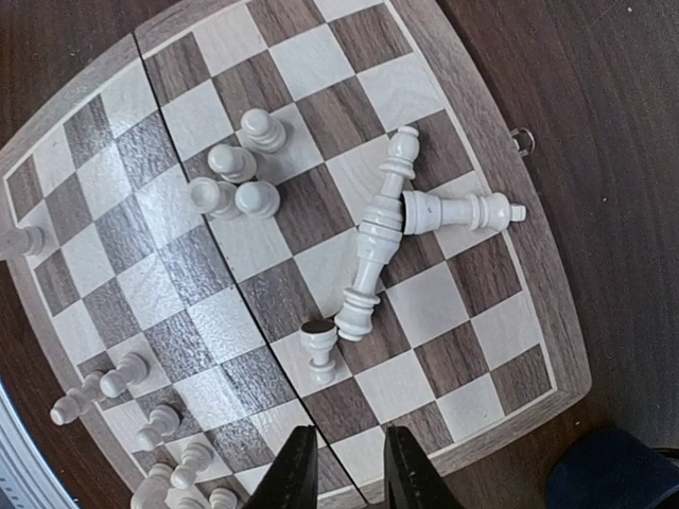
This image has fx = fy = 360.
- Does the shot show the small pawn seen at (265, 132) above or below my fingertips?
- above
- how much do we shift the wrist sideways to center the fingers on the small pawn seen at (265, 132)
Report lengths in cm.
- left 3.1 centimeters
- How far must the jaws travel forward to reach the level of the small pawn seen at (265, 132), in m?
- around 0.069 meters
